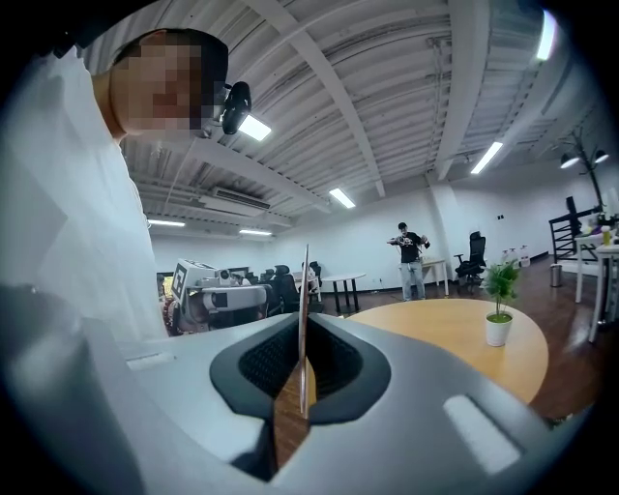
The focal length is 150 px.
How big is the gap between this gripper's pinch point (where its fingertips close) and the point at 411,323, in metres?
0.866

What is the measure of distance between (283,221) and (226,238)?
85.32 inches

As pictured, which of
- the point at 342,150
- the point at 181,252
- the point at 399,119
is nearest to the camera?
the point at 399,119

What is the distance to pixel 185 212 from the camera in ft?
11.592

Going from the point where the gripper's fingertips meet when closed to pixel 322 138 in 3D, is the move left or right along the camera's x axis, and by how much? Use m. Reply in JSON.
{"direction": "right", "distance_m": 0.215}

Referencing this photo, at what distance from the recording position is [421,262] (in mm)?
2595

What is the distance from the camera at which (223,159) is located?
1.781 meters

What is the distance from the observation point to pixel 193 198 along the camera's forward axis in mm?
2444

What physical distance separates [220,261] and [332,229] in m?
4.248

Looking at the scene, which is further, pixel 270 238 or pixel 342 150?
pixel 270 238

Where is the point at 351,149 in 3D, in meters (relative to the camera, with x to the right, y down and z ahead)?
(0.762, -1.712, 2.324)

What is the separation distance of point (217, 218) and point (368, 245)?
5.025 metres

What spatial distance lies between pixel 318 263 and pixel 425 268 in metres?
3.278

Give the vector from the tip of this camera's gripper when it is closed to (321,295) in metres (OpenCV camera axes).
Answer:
(0.411, 1.684, 4.613)

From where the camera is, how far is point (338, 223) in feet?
15.411

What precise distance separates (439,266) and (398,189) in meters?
2.406

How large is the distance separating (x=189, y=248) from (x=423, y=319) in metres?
5.804

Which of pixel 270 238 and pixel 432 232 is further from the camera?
pixel 270 238

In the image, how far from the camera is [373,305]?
9.592 feet

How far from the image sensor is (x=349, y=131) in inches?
75.44

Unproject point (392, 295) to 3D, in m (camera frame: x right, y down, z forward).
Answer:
(2.094, 1.313, 3.296)

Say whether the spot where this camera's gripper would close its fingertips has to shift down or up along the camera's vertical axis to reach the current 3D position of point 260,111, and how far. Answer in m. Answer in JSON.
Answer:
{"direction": "up", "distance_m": 1.678}

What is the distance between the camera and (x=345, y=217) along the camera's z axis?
4583 mm

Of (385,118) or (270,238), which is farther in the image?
(270,238)

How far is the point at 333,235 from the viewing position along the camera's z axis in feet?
15.740

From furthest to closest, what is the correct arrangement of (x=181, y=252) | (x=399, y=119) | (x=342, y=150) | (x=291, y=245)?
1. (x=291, y=245)
2. (x=181, y=252)
3. (x=342, y=150)
4. (x=399, y=119)

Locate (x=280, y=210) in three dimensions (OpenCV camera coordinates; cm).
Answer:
(-95.4, -111.7, 474.9)
